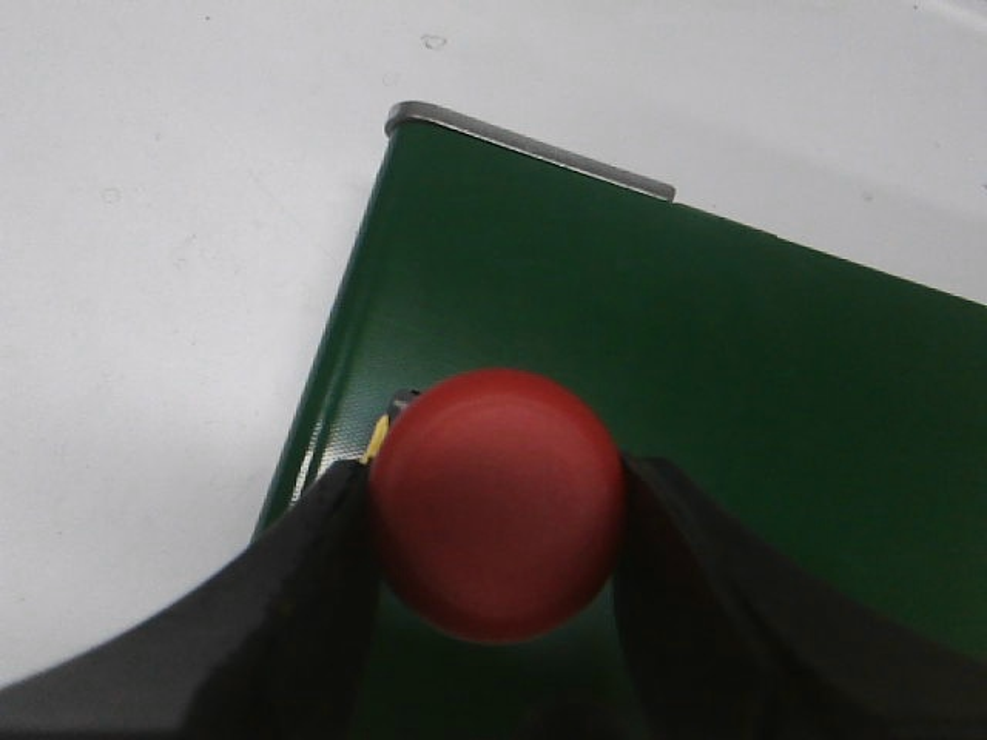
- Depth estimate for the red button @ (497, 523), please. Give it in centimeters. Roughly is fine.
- around 11 cm
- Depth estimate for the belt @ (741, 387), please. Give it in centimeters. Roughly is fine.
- around 20 cm
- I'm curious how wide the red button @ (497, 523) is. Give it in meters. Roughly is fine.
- around 0.04 m
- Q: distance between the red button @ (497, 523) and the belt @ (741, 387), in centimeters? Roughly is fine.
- around 11 cm
